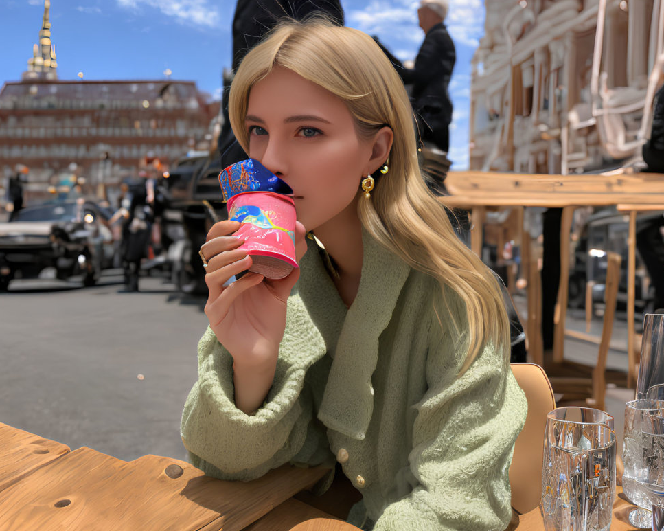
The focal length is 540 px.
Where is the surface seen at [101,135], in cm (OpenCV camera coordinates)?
(-392, -221, 913)

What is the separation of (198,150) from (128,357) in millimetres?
2564

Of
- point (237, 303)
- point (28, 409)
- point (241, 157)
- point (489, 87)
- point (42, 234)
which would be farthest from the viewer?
point (42, 234)

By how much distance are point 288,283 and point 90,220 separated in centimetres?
782

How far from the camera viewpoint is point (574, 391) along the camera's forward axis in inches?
119

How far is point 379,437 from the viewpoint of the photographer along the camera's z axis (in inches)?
34.8

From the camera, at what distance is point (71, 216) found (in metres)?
7.52

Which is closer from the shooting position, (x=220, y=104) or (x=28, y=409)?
(x=220, y=104)

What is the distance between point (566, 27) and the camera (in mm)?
6115

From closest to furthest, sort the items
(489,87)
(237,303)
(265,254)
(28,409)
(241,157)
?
(265,254) → (237,303) → (241,157) → (28,409) → (489,87)

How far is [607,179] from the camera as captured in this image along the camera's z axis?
2.59 m

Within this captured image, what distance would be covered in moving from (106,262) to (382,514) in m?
8.60

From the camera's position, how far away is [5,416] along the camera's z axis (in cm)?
285

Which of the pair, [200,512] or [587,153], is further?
[587,153]

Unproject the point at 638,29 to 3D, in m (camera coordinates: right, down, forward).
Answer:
(3.25, -2.49, 5.68)

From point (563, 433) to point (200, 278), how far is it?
248 inches

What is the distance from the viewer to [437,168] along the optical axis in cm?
204

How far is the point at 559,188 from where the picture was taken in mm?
2482

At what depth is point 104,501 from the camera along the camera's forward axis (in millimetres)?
713

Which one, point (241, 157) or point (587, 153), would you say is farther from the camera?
point (587, 153)

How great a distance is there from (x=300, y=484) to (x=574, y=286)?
21.8ft

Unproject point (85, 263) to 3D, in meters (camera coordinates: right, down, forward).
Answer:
(-3.60, -0.03, 7.84)

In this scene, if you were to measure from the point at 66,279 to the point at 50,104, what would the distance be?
3416 millimetres
